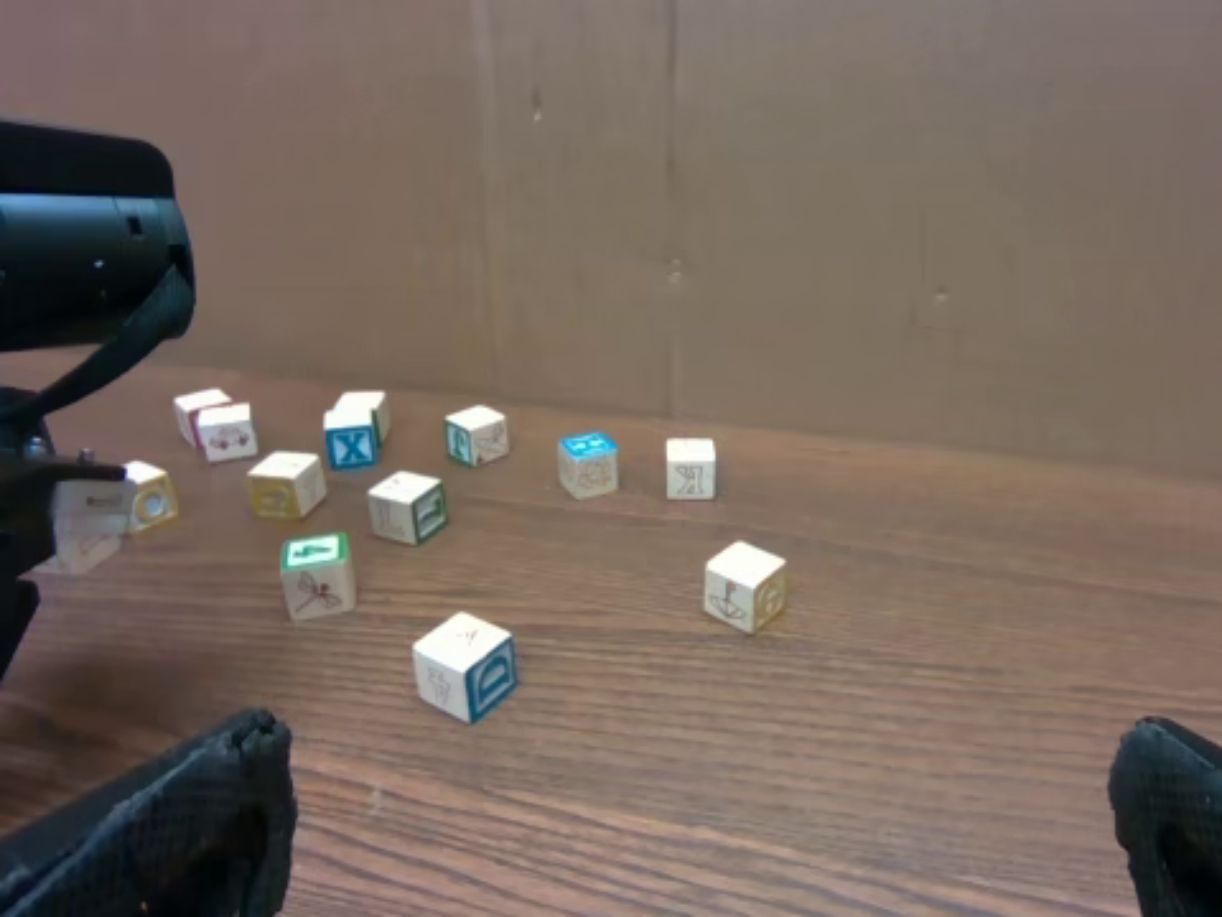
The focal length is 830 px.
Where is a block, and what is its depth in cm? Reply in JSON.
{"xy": [464, 661], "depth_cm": 34.1}
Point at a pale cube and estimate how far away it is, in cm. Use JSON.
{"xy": [316, 569], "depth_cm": 40.1}
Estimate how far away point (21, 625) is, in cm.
28.1
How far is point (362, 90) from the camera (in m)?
0.606
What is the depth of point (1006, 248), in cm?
55.6
